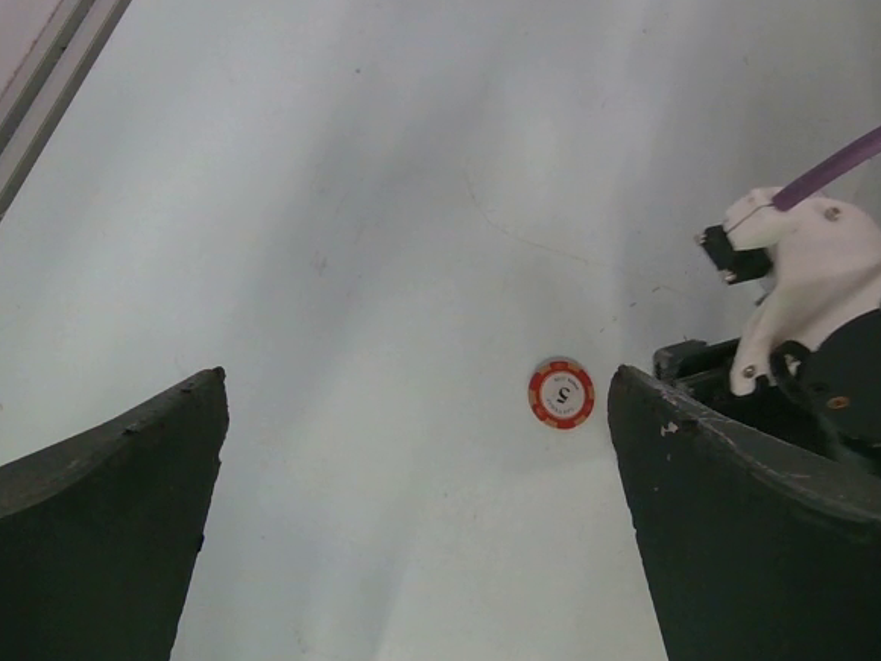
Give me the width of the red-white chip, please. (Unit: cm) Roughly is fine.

4 cm

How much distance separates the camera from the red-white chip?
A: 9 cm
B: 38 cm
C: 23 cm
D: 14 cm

B

